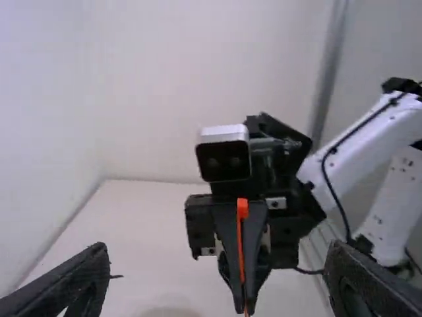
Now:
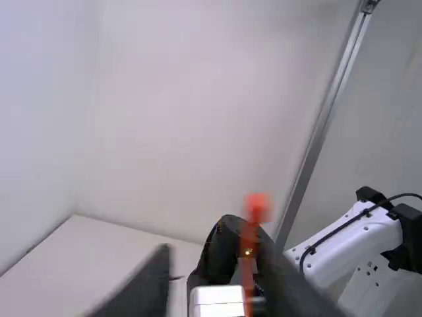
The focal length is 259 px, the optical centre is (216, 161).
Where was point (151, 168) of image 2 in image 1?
[165, 119]
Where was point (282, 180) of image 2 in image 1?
[301, 102]
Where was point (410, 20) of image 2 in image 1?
out of view
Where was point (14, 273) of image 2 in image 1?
[66, 236]
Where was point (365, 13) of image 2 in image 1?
out of view
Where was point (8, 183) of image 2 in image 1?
[31, 157]
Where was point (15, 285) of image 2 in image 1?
[70, 245]
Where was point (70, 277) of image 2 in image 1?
[114, 232]
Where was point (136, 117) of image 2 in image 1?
[136, 69]
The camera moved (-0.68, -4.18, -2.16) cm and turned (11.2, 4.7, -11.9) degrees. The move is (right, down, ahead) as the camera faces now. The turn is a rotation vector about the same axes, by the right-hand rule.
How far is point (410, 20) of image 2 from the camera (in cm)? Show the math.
Same point in image 1: out of view, so can't triangulate
Estimated depth ≈ 82.0 cm
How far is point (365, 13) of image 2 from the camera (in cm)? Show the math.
Same point in image 1: out of view, so can't triangulate
Estimated depth ≈ 78.6 cm
